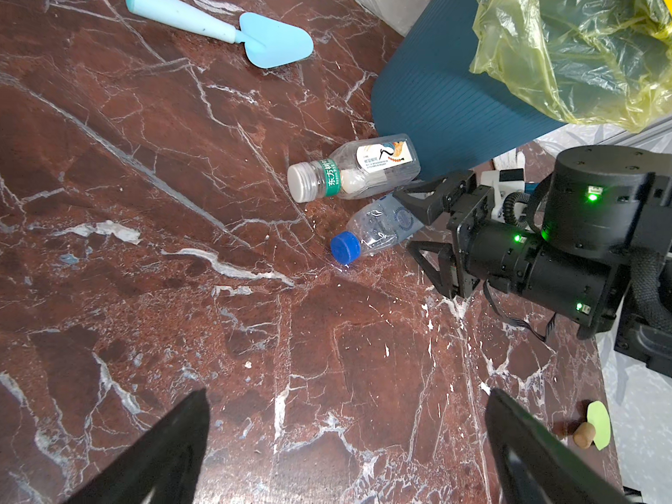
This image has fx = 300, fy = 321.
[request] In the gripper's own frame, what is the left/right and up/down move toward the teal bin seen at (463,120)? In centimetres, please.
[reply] right by 14.4 cm / up by 5.0 cm
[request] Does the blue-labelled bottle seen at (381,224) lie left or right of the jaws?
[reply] right
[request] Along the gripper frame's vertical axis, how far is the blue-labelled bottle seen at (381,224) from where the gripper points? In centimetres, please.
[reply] down by 4.8 cm
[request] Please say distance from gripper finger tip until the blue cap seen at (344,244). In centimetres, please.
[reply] approximately 22.8 cm
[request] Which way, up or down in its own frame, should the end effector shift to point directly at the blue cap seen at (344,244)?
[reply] down
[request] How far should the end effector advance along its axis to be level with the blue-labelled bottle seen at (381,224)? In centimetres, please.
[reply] approximately 24.7 cm
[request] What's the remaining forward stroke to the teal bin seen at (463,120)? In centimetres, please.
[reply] approximately 31.0 cm
